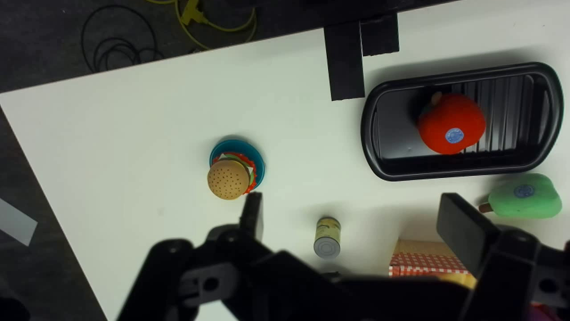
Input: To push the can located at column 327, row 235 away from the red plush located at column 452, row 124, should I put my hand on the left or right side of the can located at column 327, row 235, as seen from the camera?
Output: right
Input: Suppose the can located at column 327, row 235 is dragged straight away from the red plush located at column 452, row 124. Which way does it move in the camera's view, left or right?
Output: left
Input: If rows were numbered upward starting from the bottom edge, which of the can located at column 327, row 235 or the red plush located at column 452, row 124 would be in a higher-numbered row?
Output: the red plush
